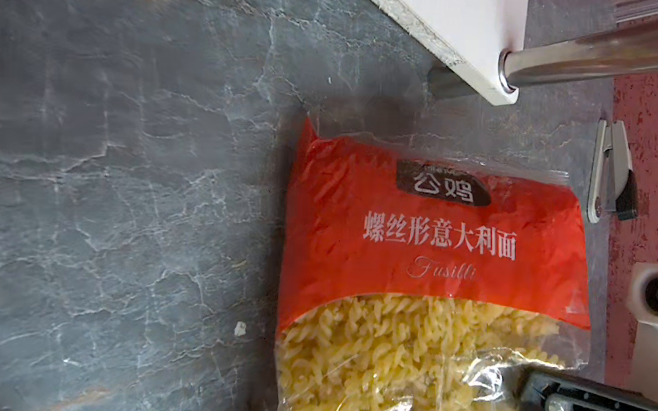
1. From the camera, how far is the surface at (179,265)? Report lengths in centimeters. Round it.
24 centimeters.
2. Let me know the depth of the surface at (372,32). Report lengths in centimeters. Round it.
32 centimeters.
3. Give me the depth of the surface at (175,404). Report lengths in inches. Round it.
9 inches.
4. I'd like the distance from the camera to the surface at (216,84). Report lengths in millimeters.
246 millimeters.
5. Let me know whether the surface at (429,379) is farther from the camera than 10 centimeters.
Yes.
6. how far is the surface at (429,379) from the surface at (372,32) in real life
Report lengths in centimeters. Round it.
22 centimeters.
